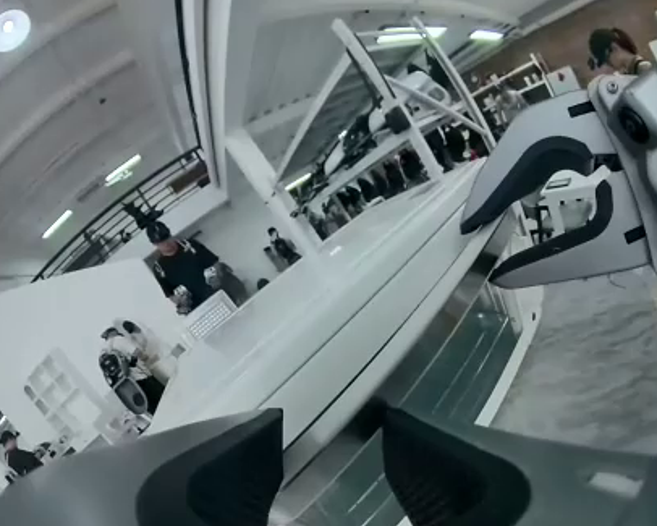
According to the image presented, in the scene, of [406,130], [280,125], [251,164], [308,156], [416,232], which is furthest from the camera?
[280,125]

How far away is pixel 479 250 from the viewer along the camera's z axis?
138 millimetres

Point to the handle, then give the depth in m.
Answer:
(360, 306), 0.152 m

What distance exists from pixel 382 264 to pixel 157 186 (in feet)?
19.402

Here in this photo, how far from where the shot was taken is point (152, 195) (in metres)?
4.499

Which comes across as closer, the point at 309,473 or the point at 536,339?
the point at 309,473

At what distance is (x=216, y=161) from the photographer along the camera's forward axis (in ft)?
12.067

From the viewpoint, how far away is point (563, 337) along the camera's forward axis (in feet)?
0.830

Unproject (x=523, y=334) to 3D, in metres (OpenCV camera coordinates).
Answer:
(0.267, 0.093, 0.271)

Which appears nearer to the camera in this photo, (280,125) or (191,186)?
(280,125)

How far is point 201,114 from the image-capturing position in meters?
2.426

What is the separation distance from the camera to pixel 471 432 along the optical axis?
0.054 metres

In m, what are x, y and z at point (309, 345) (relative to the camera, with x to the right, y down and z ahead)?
(-0.011, 0.047, 0.135)

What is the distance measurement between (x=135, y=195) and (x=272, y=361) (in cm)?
605.2

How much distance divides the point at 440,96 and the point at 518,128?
4.219ft

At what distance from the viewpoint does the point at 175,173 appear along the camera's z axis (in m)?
4.638

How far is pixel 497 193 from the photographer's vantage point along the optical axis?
0.427ft

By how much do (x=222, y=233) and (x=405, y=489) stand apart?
602.4 centimetres
